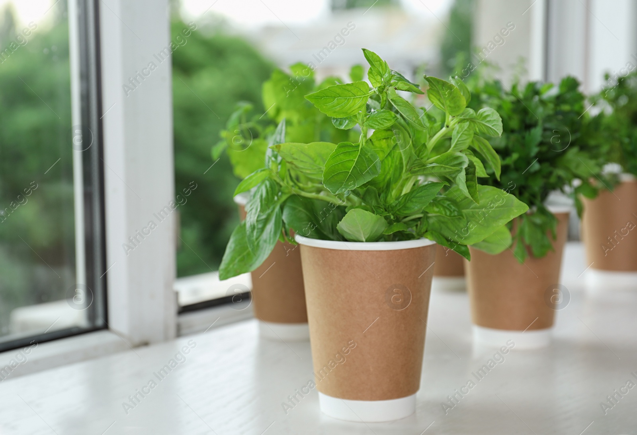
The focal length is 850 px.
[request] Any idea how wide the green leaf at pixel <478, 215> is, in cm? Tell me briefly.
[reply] About 3.5 centimeters across.
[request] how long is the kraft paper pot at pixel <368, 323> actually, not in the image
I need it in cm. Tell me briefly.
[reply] Maybe 11.0 centimeters.
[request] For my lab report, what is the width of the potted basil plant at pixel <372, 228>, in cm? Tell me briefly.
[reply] Best guess: 16.1 centimeters.
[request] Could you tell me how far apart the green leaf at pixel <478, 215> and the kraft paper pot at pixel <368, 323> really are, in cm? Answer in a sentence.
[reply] I'd say 9.5 centimeters.
